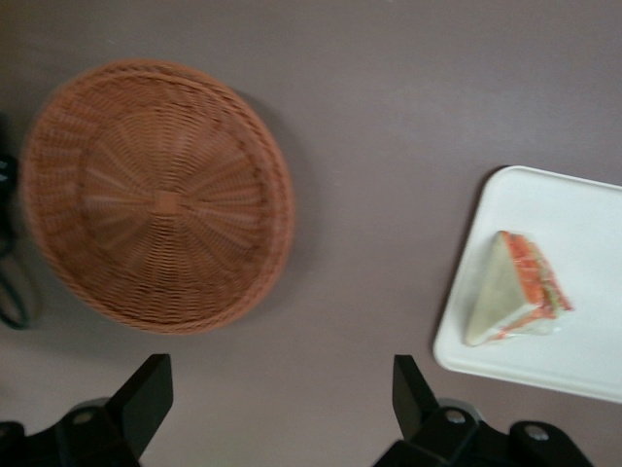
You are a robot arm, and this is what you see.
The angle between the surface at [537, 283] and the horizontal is 66°.
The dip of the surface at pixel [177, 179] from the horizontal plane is 1°.
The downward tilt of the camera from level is 75°.
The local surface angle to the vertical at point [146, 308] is 32°.
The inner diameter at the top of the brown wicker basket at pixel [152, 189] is 28 cm.
